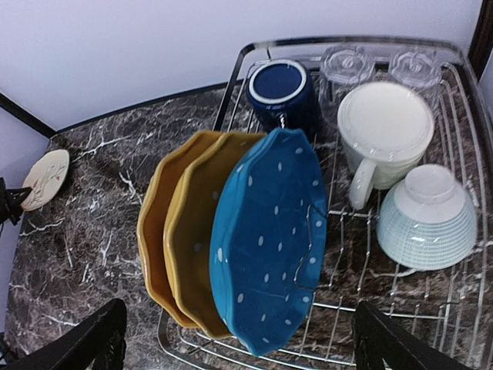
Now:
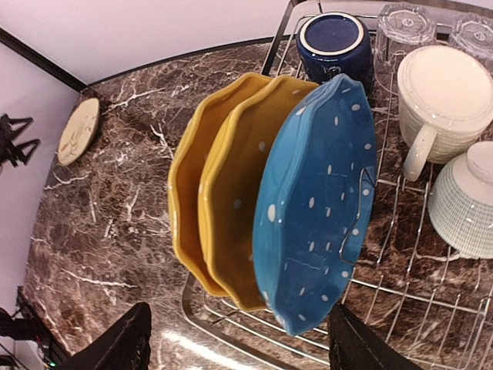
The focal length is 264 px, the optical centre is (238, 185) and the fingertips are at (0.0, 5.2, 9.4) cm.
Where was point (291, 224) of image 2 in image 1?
[240, 262]
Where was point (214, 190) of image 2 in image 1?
[175, 238]
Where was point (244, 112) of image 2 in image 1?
[196, 170]
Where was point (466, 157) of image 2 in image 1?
[404, 183]
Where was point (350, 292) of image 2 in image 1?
[314, 315]
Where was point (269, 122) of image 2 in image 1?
[221, 172]
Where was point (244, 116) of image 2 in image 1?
[197, 172]
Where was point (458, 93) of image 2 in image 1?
[394, 126]
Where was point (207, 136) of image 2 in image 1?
[167, 189]
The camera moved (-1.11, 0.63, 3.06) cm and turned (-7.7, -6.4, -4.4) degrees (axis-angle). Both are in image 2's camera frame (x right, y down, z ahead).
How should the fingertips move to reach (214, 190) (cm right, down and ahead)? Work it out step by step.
In image 1: (175, 238)
Lens distortion: too large to triangulate
Depth by eye ≈ 14.7 cm
Right of the camera = (x - centre x) * depth / focal length = (214 - 238) * 14.7 / 264 = -1.3 cm
Down from the camera = (y - centre y) * depth / focal length = (190 - 185) * 14.7 / 264 = 0.3 cm
From the fingertips = (right, down, depth) - fingertips = (-1.3, 0.3, 14.7) - (0.0, 5.2, 9.4) = (-1.3, -4.9, 5.3) cm
Would closing now pinch that exact spot? no
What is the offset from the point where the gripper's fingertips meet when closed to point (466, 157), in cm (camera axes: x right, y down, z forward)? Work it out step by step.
In image 1: (404, 183)
Lens distortion: too large to triangulate
Depth by eye ≈ 16.1 cm
Right of the camera ≈ 18.8 cm
Down from the camera ≈ -2.3 cm
From the fingertips = (right, down, depth) - fingertips = (18.8, -2.3, 16.1) - (0.0, 5.2, 9.4) = (18.8, -7.5, 6.7) cm
Would closing now pinch that exact spot? no
